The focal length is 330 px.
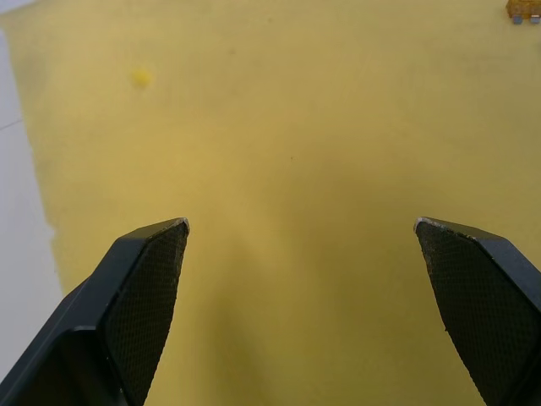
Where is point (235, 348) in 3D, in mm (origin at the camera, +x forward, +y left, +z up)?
(108, 11, -48)

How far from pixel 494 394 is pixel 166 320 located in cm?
7.4

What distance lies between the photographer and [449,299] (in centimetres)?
8.4

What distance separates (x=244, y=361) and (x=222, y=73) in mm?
167

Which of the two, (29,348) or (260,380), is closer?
(29,348)

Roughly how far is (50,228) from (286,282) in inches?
5.26

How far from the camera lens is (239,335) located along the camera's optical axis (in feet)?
0.36

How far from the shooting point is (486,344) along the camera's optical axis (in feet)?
0.22

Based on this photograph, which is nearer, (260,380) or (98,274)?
(98,274)

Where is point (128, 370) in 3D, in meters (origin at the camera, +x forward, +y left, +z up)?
(0.063, 0.027, -0.033)

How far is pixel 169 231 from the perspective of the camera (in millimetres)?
87

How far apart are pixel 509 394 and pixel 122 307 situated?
0.248 ft

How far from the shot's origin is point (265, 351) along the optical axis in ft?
0.36

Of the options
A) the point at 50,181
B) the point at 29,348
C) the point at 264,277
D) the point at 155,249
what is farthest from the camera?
the point at 50,181

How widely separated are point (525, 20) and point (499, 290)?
0.21 m

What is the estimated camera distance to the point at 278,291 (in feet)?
0.40

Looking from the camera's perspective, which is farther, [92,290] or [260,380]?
[260,380]

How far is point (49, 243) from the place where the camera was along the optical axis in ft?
0.55

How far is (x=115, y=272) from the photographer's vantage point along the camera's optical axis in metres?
0.06

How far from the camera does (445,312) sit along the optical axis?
0.09 metres

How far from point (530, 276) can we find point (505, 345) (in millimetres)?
14

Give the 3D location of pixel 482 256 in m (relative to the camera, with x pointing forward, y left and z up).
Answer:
(0.070, -0.046, -0.012)

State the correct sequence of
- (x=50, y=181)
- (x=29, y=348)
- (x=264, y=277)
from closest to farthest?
(x=29, y=348), (x=264, y=277), (x=50, y=181)
